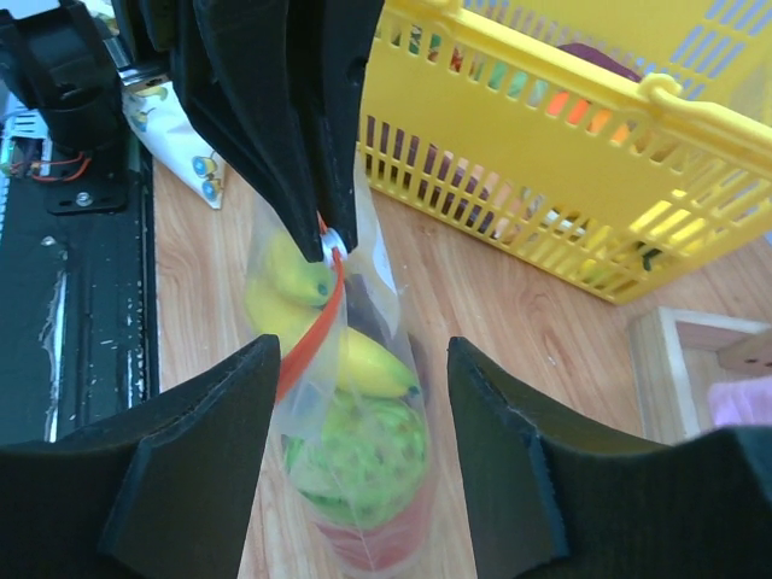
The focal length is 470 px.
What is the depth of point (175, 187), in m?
0.484
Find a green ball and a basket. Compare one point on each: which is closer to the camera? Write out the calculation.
Green ball: at (360, 475), depth: about 22.6 cm
Basket: at (612, 181), depth: about 35.8 cm
Depths: 22.6 < 35.8
Closer: green ball
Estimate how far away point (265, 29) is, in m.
0.113
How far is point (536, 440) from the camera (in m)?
0.070
